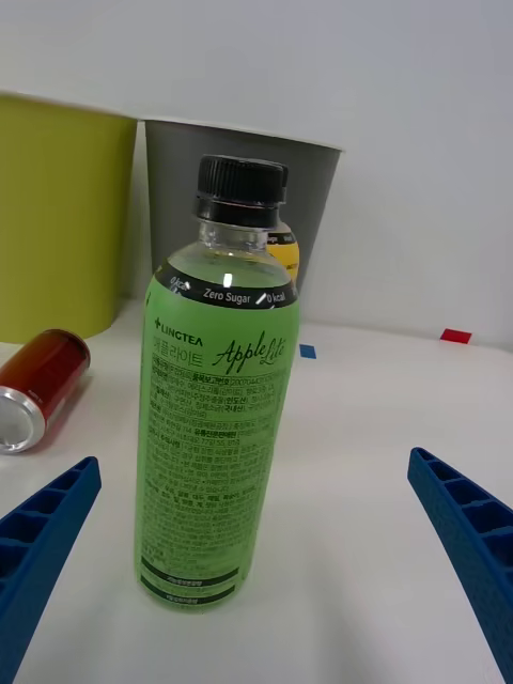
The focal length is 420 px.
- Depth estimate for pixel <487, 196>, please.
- 21.1 in.
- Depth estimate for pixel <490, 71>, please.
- 18.6 in.
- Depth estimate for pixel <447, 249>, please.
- 22.4 in.
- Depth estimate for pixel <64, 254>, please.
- 15.8 in.
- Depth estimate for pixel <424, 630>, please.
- 8.6 in.
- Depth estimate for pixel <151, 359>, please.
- 6.1 in.
